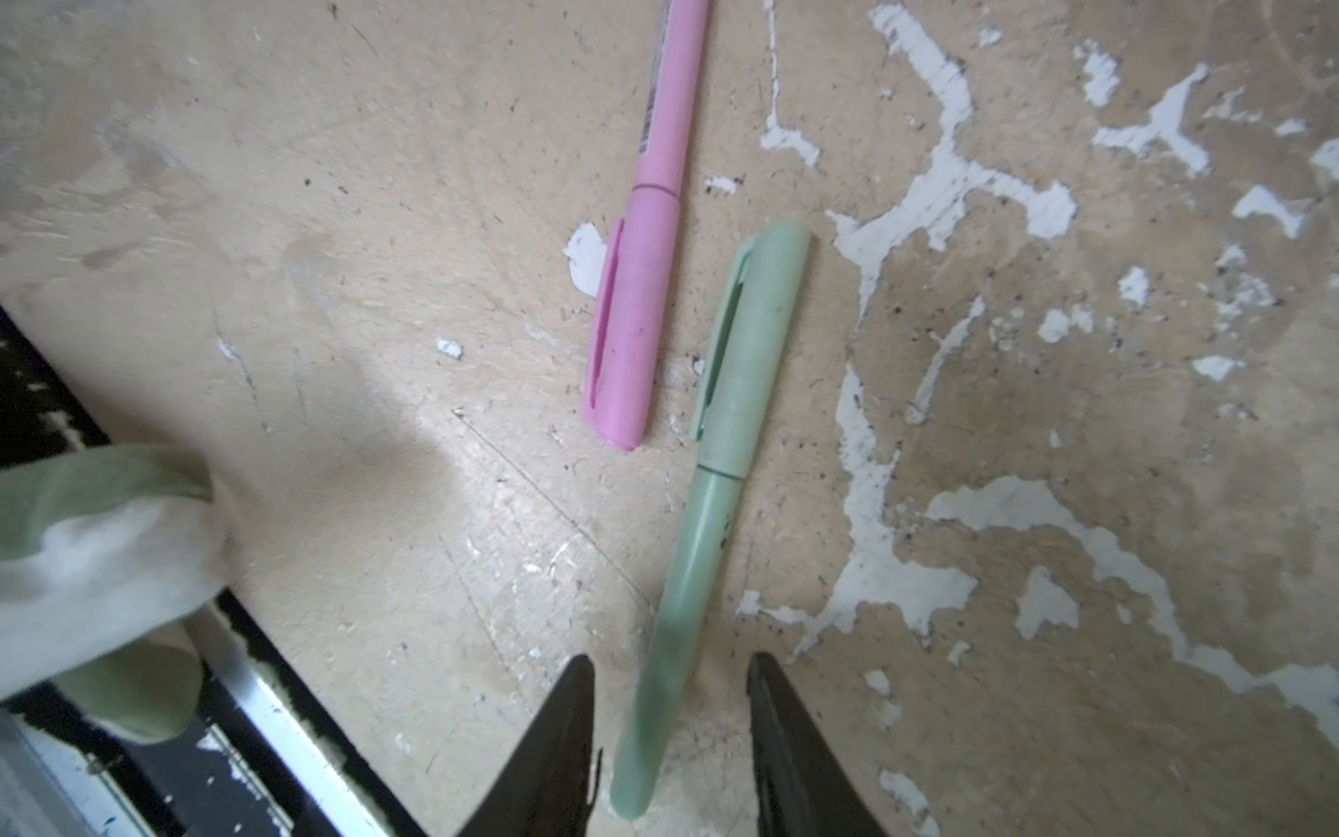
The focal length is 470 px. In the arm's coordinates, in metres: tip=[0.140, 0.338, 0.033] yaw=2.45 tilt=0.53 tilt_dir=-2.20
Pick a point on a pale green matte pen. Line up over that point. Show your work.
Pale green matte pen: pixel (695, 566)
Going straight down, the gripper lands at: (671, 654)
Error right in the image ~ 0.006 m
Error up in the image ~ 0.019 m
Image right, in the arm's axes = (cos(yaw), sin(yaw)) = (cos(2.45), sin(2.45)) = (-0.770, 0.638)
Image up, in the arm's axes = (-sin(yaw), cos(yaw)) = (-0.638, -0.770)
Move = error right * image right + error up * image up = 0.006 * (-0.770, 0.638) + 0.019 * (-0.638, -0.770) = (-0.017, -0.011) m
New position = tip + move = (0.140, 0.338) + (-0.017, -0.011) = (0.123, 0.327) m
Length of the move = sqrt((-0.017)**2 + (-0.011)**2) = 0.02025 m
Lined up before moving (within 0.02 m)? 0.02025 >= 0.02, so no
